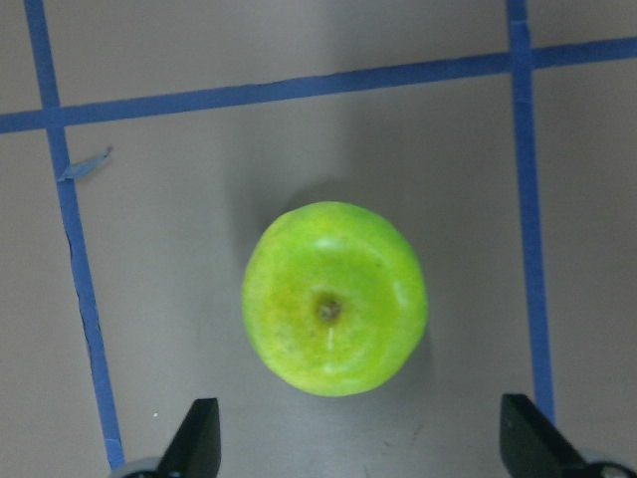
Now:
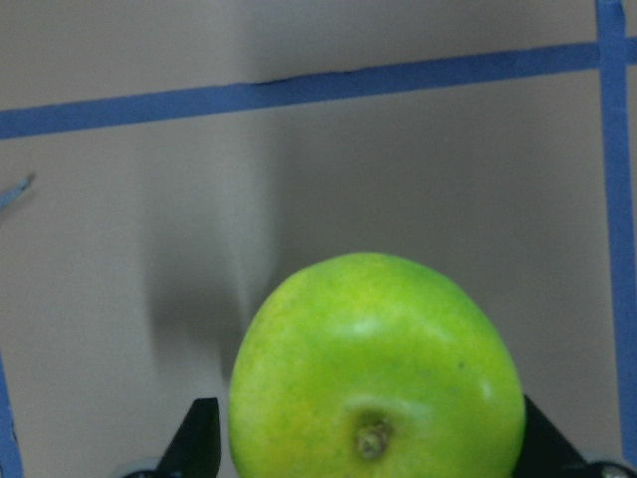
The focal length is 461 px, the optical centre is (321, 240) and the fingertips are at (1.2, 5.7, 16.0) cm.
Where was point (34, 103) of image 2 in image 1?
[110, 97]
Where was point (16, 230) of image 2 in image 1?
[99, 187]
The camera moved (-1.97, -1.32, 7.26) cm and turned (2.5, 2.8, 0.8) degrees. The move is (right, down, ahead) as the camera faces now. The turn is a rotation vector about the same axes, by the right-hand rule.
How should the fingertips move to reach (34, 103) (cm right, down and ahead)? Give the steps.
Match in image 1: (110, 97)
Lens distortion: small
With the camera's turn undone = (110, 97) rotated by (-2.5, -2.8, -0.8) degrees = (83, 119)
Shift in x = 83 − 34 = 49 px
Pixels from centre = 83 − 321 = -238 px
Depth = (focal length × move right − pixels from centre × move ahead) ÷ shift = (461 × (-1.97) − (-238) × 7.26) ÷ 49 = (-908.17 − (-1727.88)) ÷ 49 = 819.71 ÷ 49 = 16.7 cm
Right of the camera = (x − centre x) × depth ÷ focal length = (34 − 321) × 16.7 ÷ 461 = -10.4 cm
Down from the camera = (y − centre y) × depth ÷ focal length = (103 − 240) × 16.7 ÷ 461 = -5.0 cm
From the fingertips = (right, down, depth) − fingertips = (-10.4, -5.0, 16.7) − (1.2, 5.7, 16.0) = (-11.6, -10.7, 0.7) cm
Between the fingers? no
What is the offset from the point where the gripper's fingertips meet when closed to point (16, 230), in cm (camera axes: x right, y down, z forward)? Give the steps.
Match in image 1: (99, 187)
Lens distortion: small
With the camera's turn undone = (99, 187) rotated by (-2.5, -2.8, -0.8) degrees = (71, 210)
Shift in x = 71 − 16 = 55 px
Pixels from centre = 71 − 321 = -250 px
Depth = (focal length × move right − pixels from centre × move ahead) ÷ shift = (461 × (-1.97) − (-250) × 7.26) ÷ 55 = (-908.17 − (-1815)) ÷ 55 = 906.83 ÷ 55 = 16.5 cm
Right of the camera = (x − centre x) × depth ÷ focal length = (16 − 321) × 16.5 ÷ 461 = -10.9 cm
Down from the camera = (y − centre y) × depth ÷ focal length = (230 − 240) × 16.5 ÷ 461 = -0.4 cm
From the fingertips = (right, down, depth) − fingertips = (-10.9, -0.4, 16.5) − (1.2, 5.7, 16.0) = (-12.1, -6.1, 0.5) cm
Between the fingers? no
